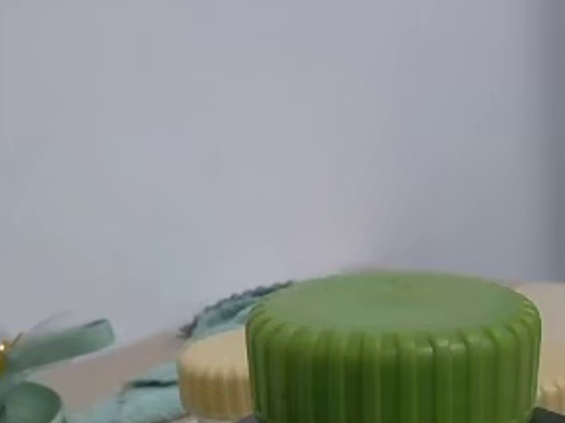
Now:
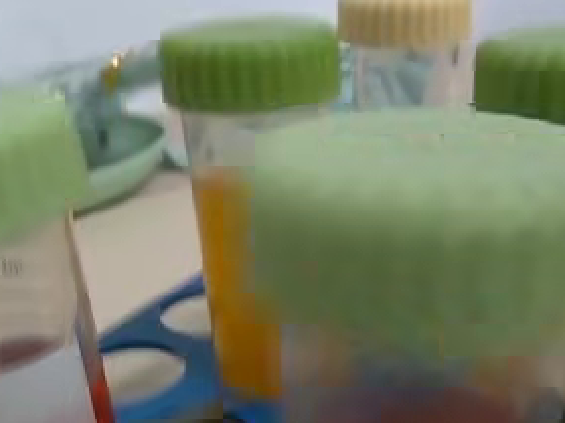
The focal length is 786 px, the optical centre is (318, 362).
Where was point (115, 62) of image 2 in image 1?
[2, 347]
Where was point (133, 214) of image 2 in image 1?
out of view
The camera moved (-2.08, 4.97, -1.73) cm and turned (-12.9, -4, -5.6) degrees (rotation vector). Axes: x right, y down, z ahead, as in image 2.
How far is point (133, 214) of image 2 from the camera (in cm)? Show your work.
Match in image 1: out of view, so can't triangulate
Depth by eye ≈ 42.5 cm
